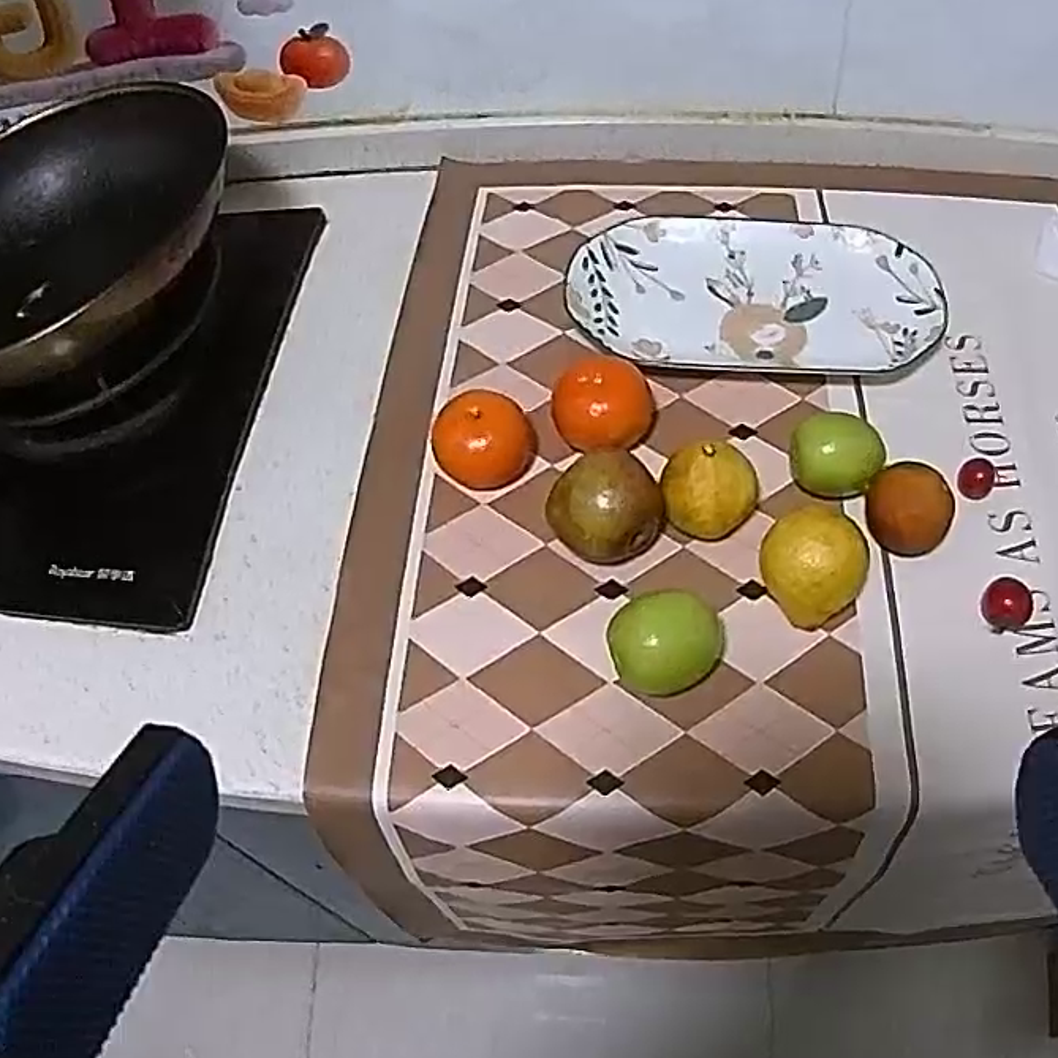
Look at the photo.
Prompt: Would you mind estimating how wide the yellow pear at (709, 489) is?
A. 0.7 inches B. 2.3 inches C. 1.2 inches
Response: B. 2.3 inches

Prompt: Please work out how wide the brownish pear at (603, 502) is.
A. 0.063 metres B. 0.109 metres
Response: A. 0.063 metres

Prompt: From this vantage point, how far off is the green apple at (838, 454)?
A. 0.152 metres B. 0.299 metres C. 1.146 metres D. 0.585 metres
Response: D. 0.585 metres

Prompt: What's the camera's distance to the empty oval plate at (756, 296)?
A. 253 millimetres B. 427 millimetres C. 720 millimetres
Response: C. 720 millimetres

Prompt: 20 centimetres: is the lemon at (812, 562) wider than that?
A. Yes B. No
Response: B. No

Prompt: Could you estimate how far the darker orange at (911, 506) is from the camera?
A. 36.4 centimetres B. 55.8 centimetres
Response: B. 55.8 centimetres

